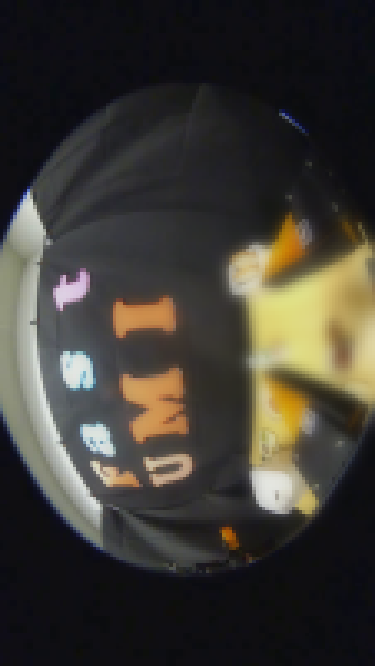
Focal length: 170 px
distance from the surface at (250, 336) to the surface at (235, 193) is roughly 749 millimetres
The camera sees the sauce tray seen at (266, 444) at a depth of 602 millimetres.
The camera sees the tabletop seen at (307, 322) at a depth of 392 millimetres.
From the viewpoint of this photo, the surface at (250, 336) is 825 millimetres away.
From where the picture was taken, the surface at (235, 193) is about 571 millimetres away.
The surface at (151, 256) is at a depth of 685 millimetres.
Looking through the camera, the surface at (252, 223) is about 774 millimetres away.
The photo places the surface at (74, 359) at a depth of 594 millimetres.
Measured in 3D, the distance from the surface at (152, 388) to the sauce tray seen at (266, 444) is 698 millimetres.
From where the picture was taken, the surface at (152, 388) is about 691 millimetres away.
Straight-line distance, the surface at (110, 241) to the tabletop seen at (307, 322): 961 millimetres.
